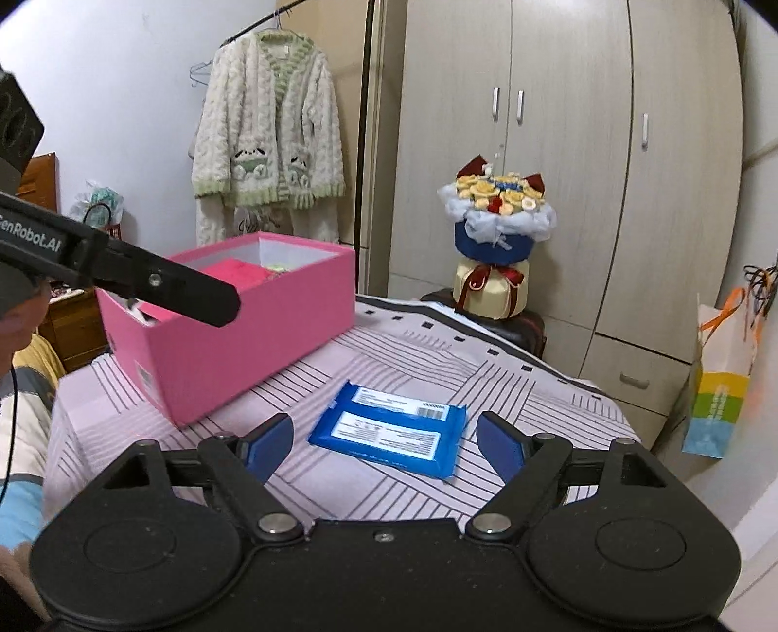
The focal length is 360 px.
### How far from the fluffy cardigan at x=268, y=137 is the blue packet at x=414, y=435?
My estimate is 1103 mm.

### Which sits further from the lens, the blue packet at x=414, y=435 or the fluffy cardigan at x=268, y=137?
It would be the fluffy cardigan.

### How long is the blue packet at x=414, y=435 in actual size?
That's around 125 mm.

